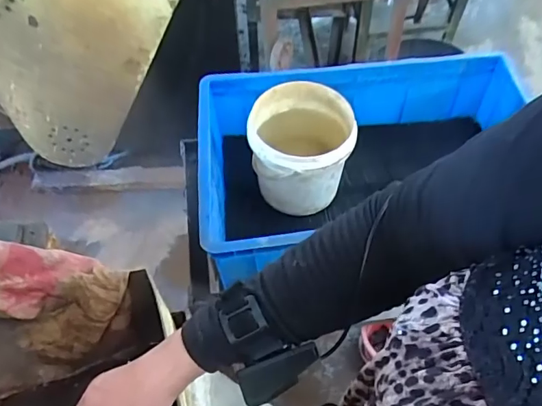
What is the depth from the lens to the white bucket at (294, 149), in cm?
75.6
